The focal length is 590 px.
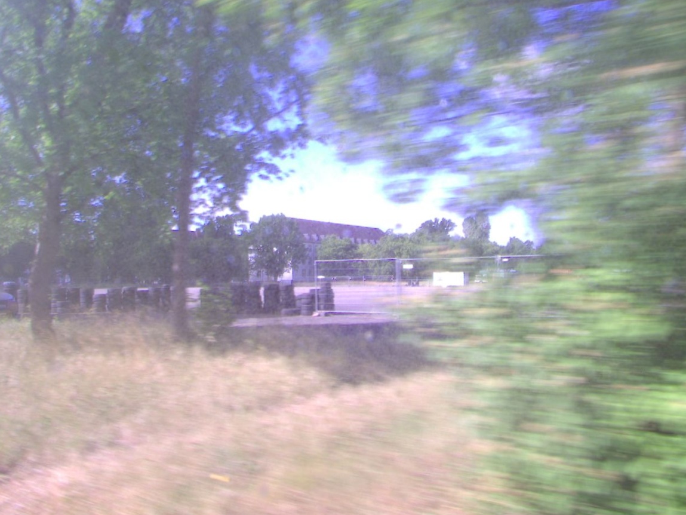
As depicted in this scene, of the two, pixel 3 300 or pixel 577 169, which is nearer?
pixel 577 169

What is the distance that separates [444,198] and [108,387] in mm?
5083

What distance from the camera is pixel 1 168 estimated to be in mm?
10905

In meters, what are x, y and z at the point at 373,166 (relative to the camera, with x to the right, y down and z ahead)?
(0.15, -0.41, 2.82)

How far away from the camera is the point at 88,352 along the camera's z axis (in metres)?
8.72

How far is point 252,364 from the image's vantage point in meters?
6.90

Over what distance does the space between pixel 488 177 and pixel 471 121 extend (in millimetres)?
530

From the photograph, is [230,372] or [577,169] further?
[230,372]

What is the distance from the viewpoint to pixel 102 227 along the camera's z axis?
12940mm

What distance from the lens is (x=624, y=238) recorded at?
2.14m

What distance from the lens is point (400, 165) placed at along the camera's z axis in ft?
9.26

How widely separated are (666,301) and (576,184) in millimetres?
553

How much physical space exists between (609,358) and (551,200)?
81 cm

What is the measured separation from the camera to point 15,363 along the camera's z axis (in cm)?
803

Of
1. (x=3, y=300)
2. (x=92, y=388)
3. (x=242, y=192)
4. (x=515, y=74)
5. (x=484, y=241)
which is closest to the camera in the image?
(x=515, y=74)

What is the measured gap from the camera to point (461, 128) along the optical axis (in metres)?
3.52

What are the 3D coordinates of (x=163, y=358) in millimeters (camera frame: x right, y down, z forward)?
(-2346, 1263, 7650)

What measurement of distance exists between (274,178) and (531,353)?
353 inches

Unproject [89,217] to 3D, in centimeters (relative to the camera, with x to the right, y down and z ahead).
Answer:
(-556, -84, 1296)

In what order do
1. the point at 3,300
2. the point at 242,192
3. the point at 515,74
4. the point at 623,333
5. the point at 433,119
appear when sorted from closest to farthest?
1. the point at 515,74
2. the point at 623,333
3. the point at 433,119
4. the point at 242,192
5. the point at 3,300

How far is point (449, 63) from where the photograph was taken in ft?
4.64

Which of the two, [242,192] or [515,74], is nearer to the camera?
[515,74]

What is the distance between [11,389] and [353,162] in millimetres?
5677
